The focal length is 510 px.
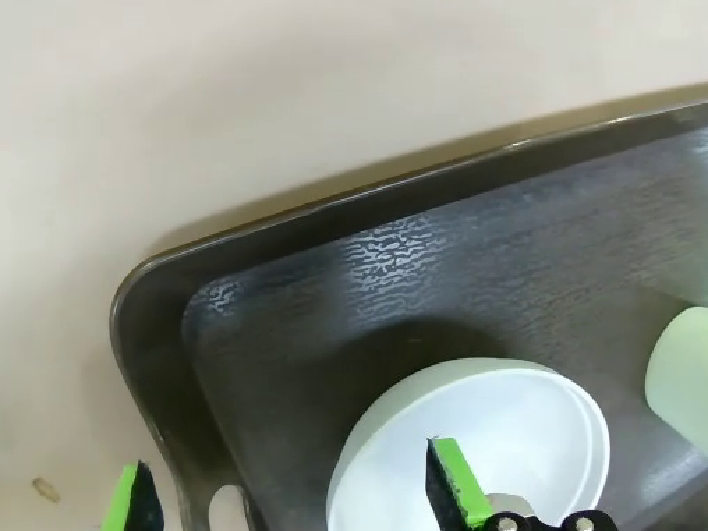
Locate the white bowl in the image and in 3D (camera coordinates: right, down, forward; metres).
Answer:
(527, 427), at (0.063, 0.058, 0.168)

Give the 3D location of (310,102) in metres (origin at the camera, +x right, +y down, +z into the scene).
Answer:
(-0.016, -0.062, 0.185)

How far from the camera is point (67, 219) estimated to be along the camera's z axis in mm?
176

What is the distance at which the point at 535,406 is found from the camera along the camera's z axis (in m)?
0.164

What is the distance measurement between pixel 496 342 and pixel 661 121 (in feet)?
0.418

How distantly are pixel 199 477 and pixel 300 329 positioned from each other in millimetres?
73

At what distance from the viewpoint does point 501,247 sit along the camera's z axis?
0.680ft

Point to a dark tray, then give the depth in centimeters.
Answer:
[317,287], 19.6 centimeters

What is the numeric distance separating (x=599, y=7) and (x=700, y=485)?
1.037ft

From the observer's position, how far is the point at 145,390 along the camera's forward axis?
0.169 meters

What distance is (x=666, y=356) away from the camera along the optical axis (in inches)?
8.95

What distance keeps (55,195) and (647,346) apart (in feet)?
0.941

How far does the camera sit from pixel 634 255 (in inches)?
8.72

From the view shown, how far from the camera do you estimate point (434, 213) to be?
0.655ft

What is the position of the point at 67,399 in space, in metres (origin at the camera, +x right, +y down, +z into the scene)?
(-0.124, 0.057, 0.189)

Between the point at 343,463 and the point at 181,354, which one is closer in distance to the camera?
the point at 343,463

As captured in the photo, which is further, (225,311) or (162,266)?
(225,311)

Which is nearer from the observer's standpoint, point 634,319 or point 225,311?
point 225,311

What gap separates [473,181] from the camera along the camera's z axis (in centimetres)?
18.7
